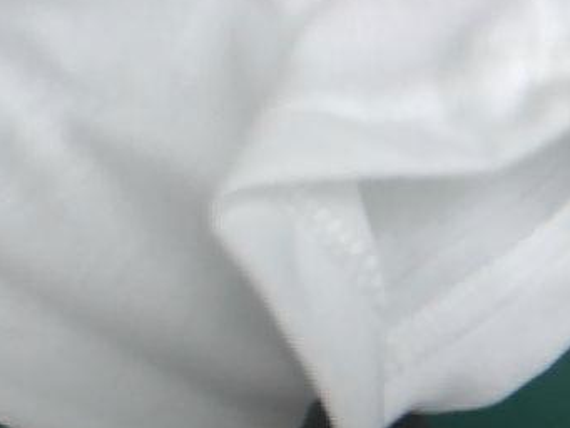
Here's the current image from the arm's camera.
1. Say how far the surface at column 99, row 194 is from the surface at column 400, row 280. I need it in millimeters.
Approximately 58 millimeters.
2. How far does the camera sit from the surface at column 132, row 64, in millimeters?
Approximately 155 millimeters.
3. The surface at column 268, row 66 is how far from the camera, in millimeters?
Approximately 149 millimeters.
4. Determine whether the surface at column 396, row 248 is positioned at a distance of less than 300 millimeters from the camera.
Yes.
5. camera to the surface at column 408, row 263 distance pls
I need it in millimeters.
Approximately 147 millimeters.
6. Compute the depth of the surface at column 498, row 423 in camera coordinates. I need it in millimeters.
Approximately 167 millimeters.
